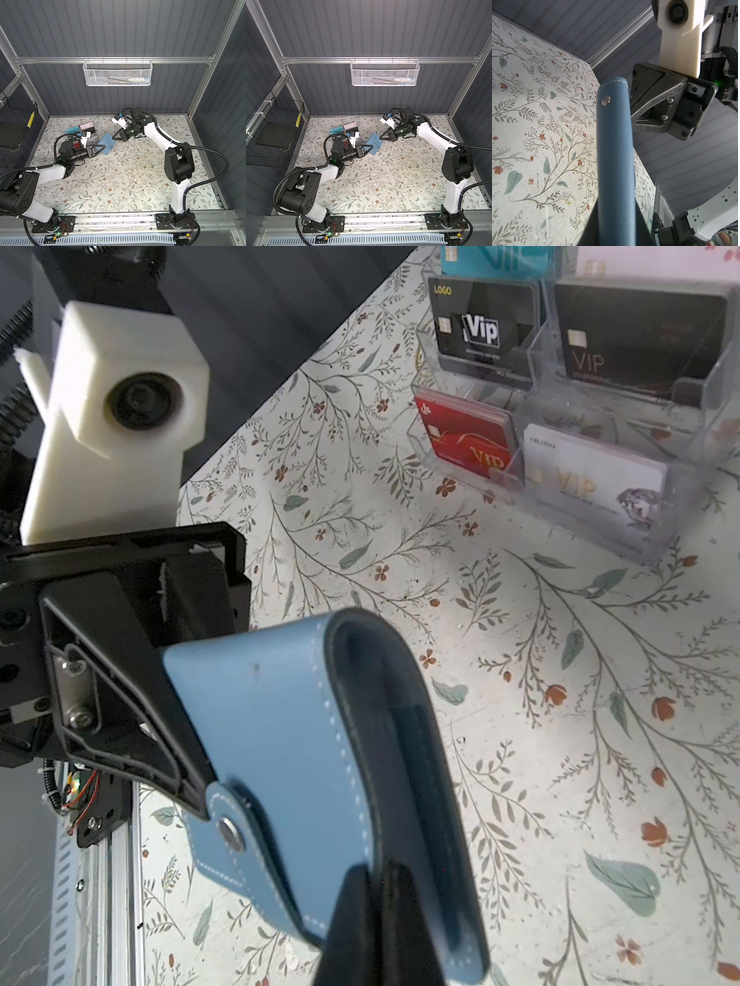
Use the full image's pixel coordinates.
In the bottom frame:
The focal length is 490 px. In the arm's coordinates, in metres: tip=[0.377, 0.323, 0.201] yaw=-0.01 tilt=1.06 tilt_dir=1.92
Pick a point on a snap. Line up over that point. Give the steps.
Snap: pixel (228, 829)
Going straight down, the gripper lands at: (583, 891)
Error right in the picture ~ -0.052 m
Error up in the picture ~ 0.014 m
Picture right, in the arm's axes = (cos(yaw), sin(yaw)) = (cos(-0.01), sin(-0.01)) = (1.000, -0.010)
Picture up, in the arm's axes = (-sin(yaw), cos(yaw)) = (0.010, 1.000)
Move = error right * picture right + error up * picture up = -0.052 * (1.000, -0.010) + 0.014 * (0.010, 1.000) = (-0.052, 0.015) m
Target = tip + move = (0.377, 0.323) + (-0.052, 0.015) = (0.325, 0.338) m
Distance to move = sqrt((-0.052)**2 + 0.015**2) = 0.054 m
Lined up before moving (within 0.02 m)? 0.054 >= 0.02, so no
